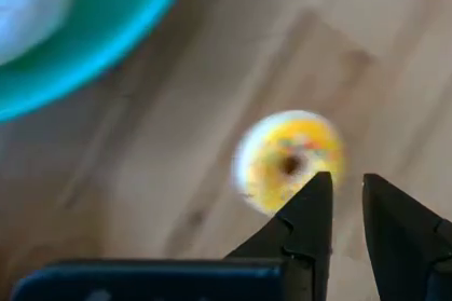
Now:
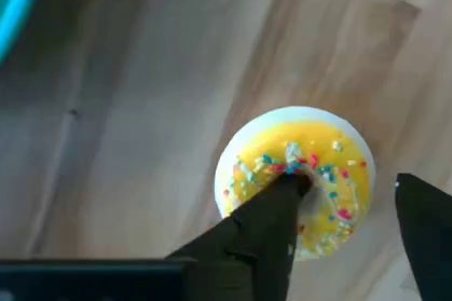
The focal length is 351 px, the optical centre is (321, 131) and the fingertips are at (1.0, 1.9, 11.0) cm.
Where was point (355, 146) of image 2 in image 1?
[334, 139]
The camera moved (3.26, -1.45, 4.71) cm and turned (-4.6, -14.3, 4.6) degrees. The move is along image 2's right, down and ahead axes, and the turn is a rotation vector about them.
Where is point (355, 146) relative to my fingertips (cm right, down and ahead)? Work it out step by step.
Match in image 1: (334, 139)
Lens distortion: small
Without the rotation = (334, 139) rotated by (4.6, 14.3, -4.6) degrees = (424, 106)
Shift in x = 424 - 355 = 69 px
Pixels from centre = 424 - 321 = 103 px
Depth = (focal length * move right - pixels from centre * move ahead) / shift = (351 * 3.26 - 103 * 4.71) / 69 = (1144.26 - 485.13) / 69 = 659.13 / 69 = 9.6 cm
Right of the camera = (x - centre x) * depth / focal length = (355 - 321) * 9.6 / 351 = 0.9 cm
Down from the camera = (y - centre y) * depth / focal length = (146 - 131) * 9.6 / 351 = 0.4 cm
From the fingertips = (right, down, depth) - fingertips = (0.9, 0.4, 9.6) - (1.0, 1.9, 11.0) = (-0.1, -1.5, -1.4) cm
Would the fingertips close on that exact spot? no
